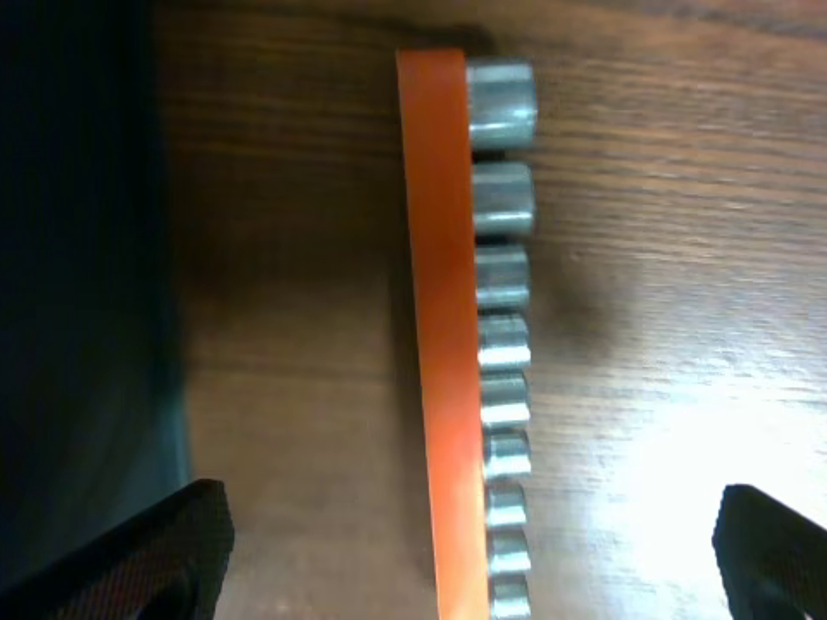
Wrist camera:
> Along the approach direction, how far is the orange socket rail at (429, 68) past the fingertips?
24mm
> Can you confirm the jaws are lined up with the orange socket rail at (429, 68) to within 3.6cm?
no
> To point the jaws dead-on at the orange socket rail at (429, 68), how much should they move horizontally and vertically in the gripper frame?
left: 7mm, up: 69mm
